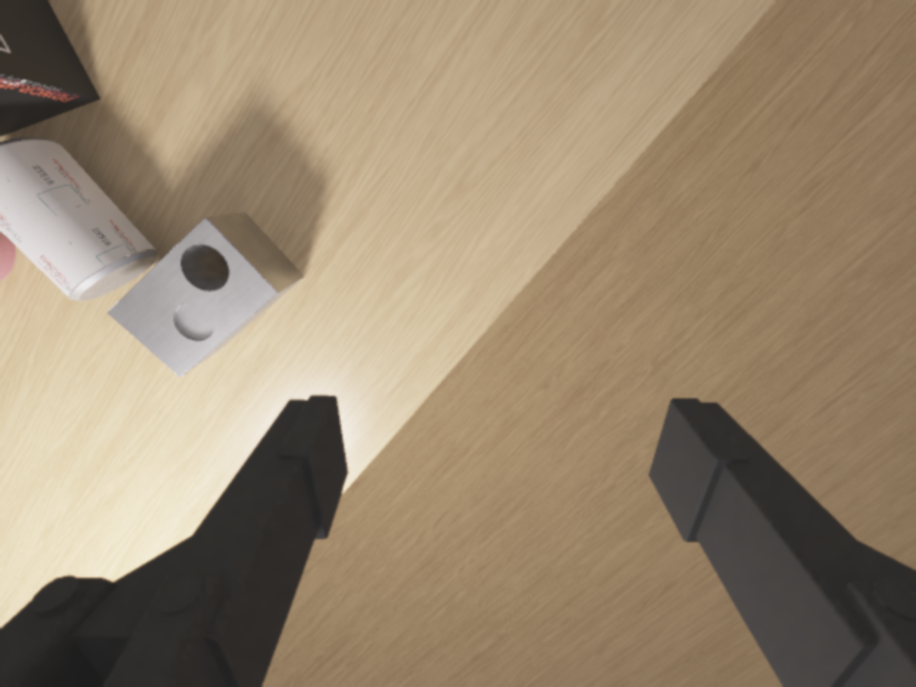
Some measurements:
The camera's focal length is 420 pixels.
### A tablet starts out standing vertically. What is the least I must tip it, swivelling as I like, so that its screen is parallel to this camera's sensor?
70 degrees

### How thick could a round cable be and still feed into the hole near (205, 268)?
38 mm

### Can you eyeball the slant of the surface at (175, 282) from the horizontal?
0 degrees

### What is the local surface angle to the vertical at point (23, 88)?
1 degree

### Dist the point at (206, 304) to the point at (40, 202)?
132 mm

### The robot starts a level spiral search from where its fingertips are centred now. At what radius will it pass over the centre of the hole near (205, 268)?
205 mm

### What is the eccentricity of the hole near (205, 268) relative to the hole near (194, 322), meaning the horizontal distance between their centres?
48 mm

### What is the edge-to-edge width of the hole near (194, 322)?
33 mm

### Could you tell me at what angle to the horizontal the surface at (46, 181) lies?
53 degrees

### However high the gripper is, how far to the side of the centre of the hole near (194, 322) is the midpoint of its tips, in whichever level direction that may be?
229 mm

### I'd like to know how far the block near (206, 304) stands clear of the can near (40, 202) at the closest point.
18 mm

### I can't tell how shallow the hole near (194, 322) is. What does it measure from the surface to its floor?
5 mm

